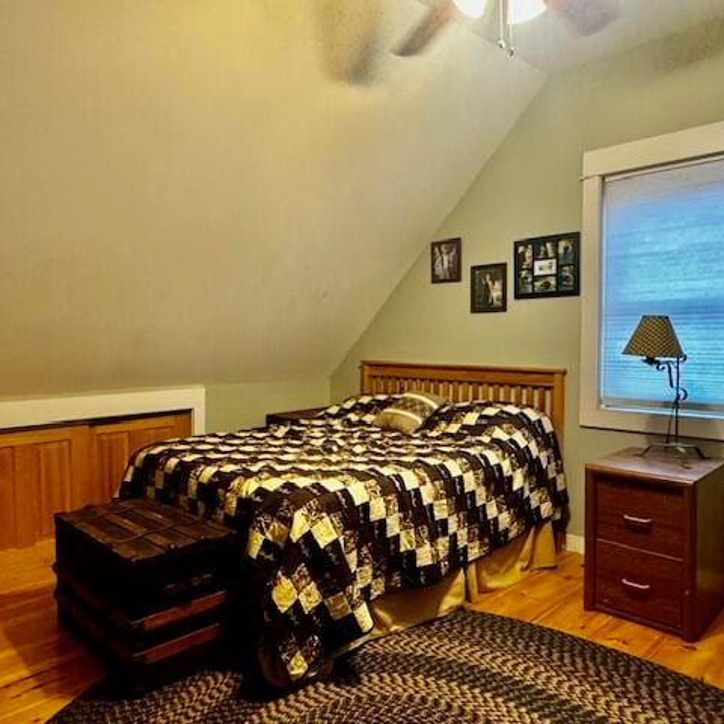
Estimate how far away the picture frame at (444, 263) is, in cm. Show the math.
Endpoints: (446, 238), (446, 283)
Physical span ≈ 28.2 cm
Apparent span = 283 - 238 = 45 px
Focal length ≈ 620 px
Distance from the camera = focal length · physical span / apparent span = 620 · 28.2 / 45 = 388.5 cm
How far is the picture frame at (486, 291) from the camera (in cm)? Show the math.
Endpoints: (488, 263), (488, 312)
Physical span ≈ 29.1 cm
Apparent span = 312 - 263 = 49 px
Distance from the camera = focal length · physical span / apparent span = 620 · 29.1 / 49 = 368.2 cm
